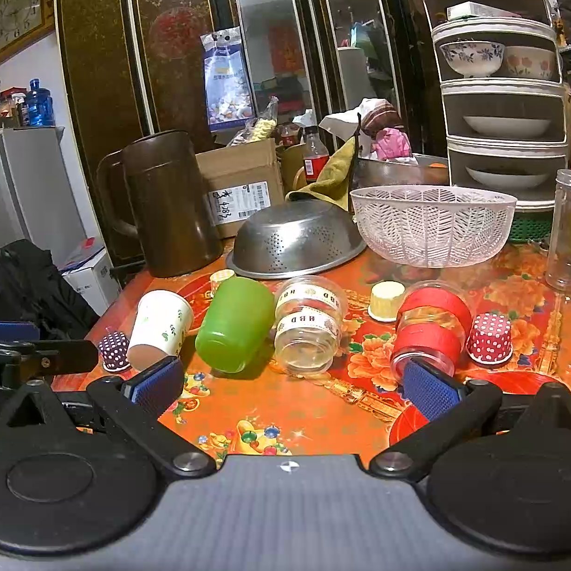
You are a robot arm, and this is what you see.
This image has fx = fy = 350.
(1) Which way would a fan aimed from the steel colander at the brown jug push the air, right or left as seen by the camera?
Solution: left
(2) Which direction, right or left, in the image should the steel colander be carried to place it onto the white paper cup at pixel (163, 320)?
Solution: left
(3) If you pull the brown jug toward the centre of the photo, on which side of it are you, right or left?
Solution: right
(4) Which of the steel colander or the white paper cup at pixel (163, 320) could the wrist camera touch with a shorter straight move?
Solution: the white paper cup
